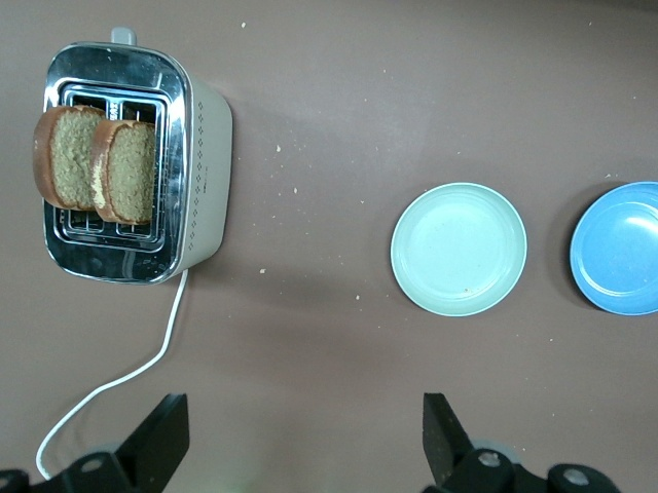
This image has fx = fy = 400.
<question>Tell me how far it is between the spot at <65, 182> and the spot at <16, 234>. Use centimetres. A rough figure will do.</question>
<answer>roughly 32 cm</answer>
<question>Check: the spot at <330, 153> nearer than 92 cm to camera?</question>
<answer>yes</answer>
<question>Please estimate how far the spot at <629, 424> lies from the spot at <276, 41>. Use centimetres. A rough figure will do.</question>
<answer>Best guess: 81 cm.</answer>
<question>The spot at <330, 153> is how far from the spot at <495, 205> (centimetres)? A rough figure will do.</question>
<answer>About 25 cm apart.</answer>
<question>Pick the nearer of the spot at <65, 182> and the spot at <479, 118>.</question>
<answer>It looks like the spot at <65, 182> is nearer.</answer>
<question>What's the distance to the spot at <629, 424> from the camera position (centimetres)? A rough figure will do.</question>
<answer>64 cm, roughly.</answer>
